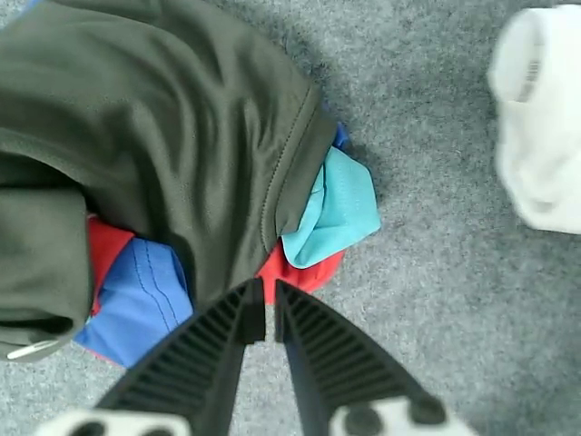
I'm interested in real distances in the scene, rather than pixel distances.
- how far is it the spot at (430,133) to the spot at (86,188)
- 0.186 meters
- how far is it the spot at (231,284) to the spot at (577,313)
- 0.203 meters
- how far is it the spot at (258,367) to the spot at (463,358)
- 0.131 meters
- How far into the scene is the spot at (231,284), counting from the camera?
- 0.232 meters
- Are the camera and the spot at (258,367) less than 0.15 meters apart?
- No
